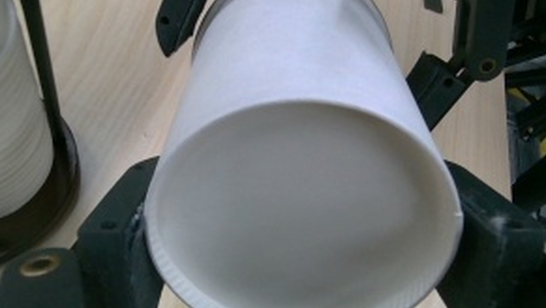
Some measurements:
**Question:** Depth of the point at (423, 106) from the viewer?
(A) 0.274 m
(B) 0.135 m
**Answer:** B

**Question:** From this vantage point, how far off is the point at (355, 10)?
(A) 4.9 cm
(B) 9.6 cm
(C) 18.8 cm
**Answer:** B

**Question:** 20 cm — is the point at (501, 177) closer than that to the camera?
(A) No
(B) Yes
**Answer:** A

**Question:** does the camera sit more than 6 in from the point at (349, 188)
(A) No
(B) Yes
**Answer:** A

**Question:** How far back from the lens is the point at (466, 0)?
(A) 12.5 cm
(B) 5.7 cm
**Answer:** A

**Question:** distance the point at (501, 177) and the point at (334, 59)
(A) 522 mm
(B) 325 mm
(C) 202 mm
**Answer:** B

